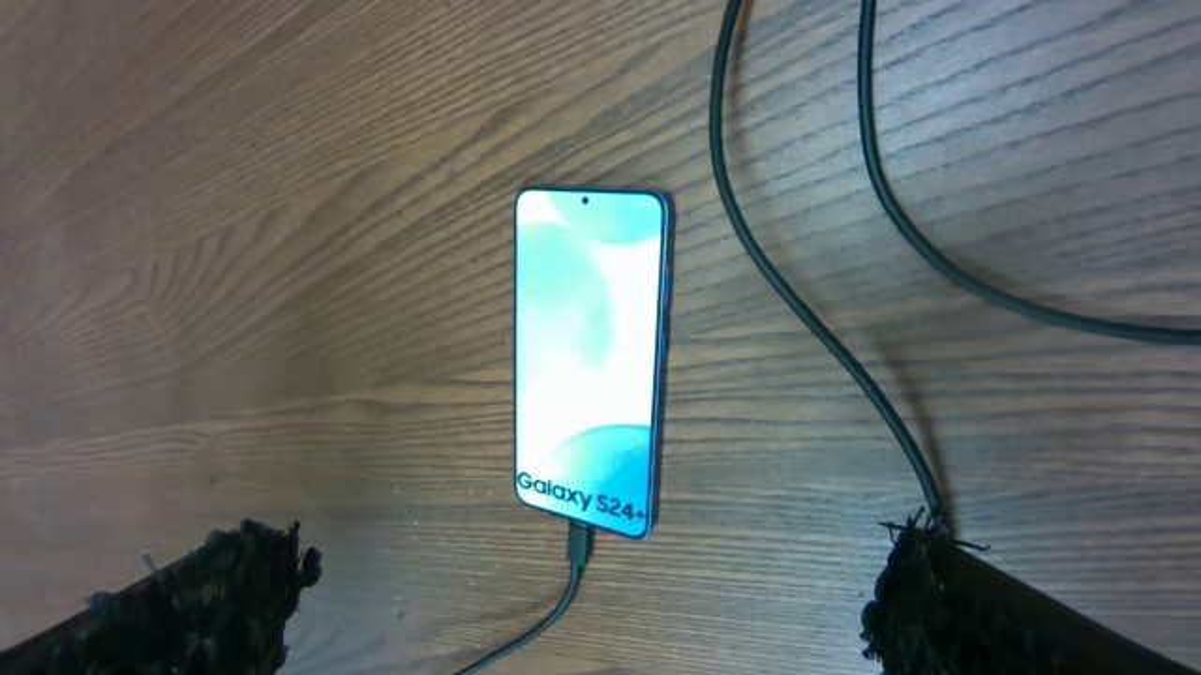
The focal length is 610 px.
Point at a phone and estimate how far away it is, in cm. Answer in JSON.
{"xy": [593, 231], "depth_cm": 26.3}
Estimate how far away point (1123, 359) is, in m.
0.195
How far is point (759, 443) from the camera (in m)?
0.256
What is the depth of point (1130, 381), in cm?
19.5
